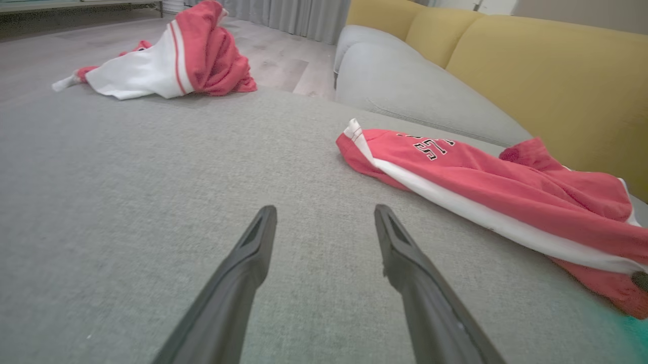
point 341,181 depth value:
232 mm.
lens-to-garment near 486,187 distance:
216 mm.
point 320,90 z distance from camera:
1669 mm.
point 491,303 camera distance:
173 mm.
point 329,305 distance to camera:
150 mm.
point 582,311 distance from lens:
186 mm.
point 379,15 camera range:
2381 mm.
